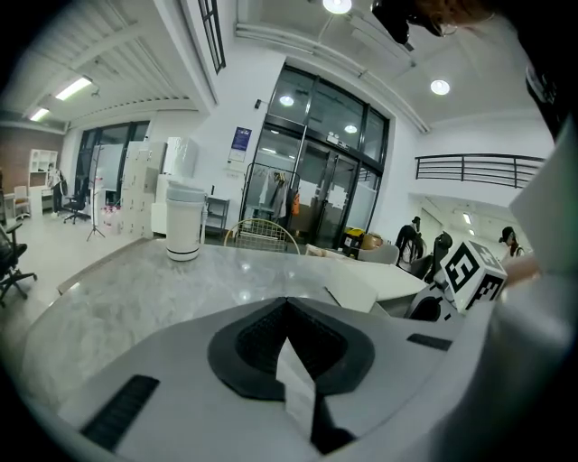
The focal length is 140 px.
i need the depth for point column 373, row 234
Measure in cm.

~332.2 cm

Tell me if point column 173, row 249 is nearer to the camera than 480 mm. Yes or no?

yes

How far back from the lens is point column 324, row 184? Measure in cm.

~312.1 cm

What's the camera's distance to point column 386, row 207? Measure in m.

~3.336 m

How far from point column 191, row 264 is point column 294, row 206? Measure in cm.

~246.6 cm

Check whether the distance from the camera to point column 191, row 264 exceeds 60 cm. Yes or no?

no

